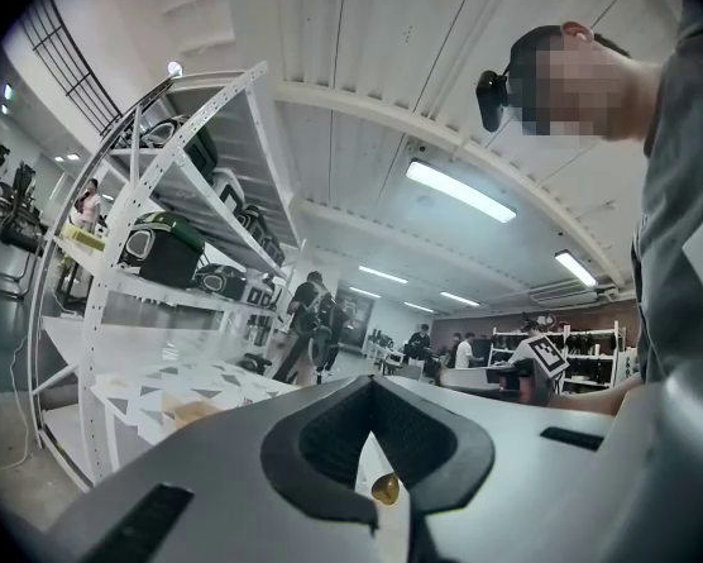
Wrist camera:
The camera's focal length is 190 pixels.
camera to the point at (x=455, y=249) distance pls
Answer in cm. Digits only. 310.8
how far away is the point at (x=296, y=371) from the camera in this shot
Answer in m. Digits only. 1.239
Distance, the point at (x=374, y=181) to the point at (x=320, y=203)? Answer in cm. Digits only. 120.0
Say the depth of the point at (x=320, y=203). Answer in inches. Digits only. 124.0
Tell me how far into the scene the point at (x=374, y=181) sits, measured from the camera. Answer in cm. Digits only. 228.9
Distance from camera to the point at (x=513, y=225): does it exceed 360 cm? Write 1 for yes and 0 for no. 0
